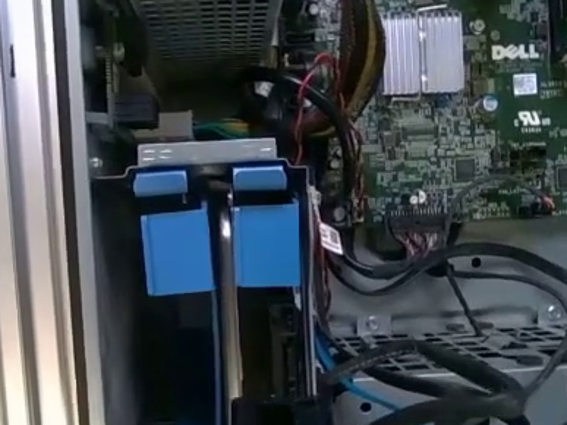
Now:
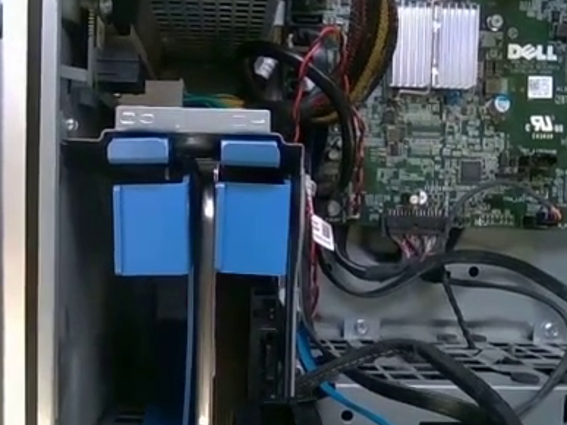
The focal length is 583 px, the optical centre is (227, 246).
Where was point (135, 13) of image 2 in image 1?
[145, 57]
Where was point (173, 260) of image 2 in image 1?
[198, 278]
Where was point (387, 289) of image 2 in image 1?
[395, 286]
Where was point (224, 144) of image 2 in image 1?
[236, 171]
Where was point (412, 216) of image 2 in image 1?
[413, 215]
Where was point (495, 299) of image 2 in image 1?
[497, 288]
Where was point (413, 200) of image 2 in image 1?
[413, 200]
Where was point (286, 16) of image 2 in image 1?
[280, 38]
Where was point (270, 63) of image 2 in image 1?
[269, 84]
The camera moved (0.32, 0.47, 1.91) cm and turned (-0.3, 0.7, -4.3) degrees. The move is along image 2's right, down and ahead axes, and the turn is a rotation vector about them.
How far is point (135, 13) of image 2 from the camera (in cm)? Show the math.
Match in image 1: (145, 57)
Lens distortion: small
Without the rotation = (145, 57) rotated by (0.3, -0.7, 4.3) degrees = (152, 47)
Parallax in y = 47 − 13 = 34 px
Pixels from centre = 47 − 246 = -199 px
Depth = (focal length × move down − pixels from centre × move ahead) / parallax = (583 × 0.47 − (-199) × 1.91) / 34 = (274.01 − (-380.09)) / 34 = 654.1 / 34 = 19.2 cm
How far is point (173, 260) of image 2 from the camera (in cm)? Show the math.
Match in image 1: (198, 278)
Lens distortion: small
Without the rotation = (198, 278) rotated by (0.3, -0.7, 4.3) degrees = (189, 272)
Parallax in x = 189 − 173 = 16 px
Pixels from centre = 189 − 227 = -38 px
Depth = (focal length × move right − pixels from centre × move ahead) / parallax = (583 × 0.32 − (-38) × 1.91) / 16 = (186.56 − (-72.58)) / 16 = 259.14 / 16 = 16.2 cm
